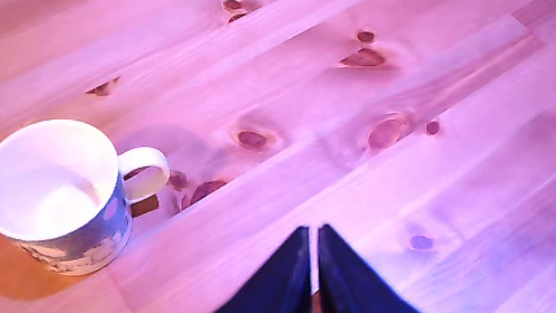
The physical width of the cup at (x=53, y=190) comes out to 10.2 cm.
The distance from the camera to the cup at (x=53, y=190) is 42.7 cm.
